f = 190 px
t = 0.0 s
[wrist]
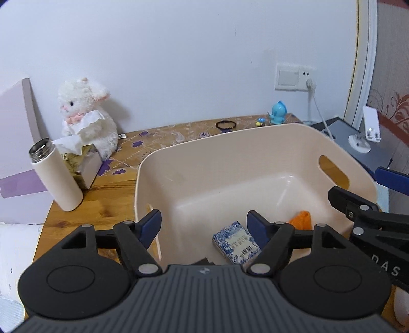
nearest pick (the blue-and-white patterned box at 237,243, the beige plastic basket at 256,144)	The blue-and-white patterned box.
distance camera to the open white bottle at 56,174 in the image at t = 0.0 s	27.6 cm.
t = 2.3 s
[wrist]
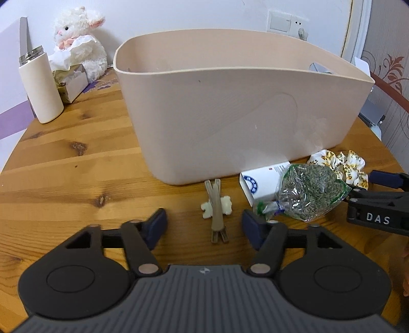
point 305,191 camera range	14.7 cm.
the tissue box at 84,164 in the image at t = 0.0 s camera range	36.6 cm.
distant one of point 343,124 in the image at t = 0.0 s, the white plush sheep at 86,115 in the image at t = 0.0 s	Point 343,124 in the image at t = 0.0 s.
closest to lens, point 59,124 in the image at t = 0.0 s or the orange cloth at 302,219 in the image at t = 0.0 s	The orange cloth at 302,219 in the image at t = 0.0 s.
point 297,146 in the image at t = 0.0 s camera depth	32.2 cm.
